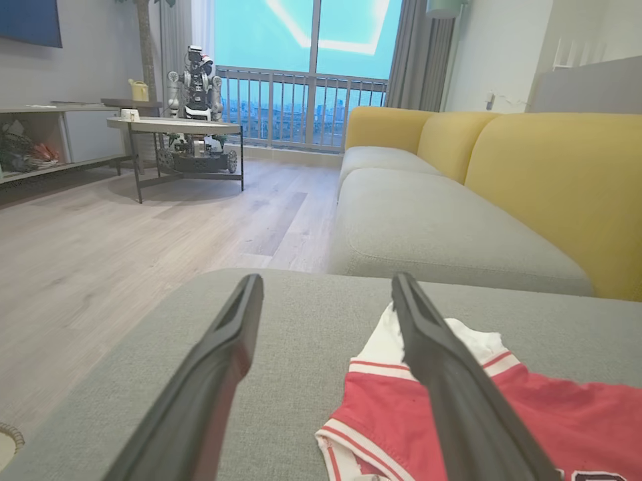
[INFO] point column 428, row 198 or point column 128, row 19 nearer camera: point column 428, row 198
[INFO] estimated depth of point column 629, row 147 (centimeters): 68.1
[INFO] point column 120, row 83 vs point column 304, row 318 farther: point column 120, row 83
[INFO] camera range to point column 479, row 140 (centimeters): 151.5
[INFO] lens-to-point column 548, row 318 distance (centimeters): 42.0
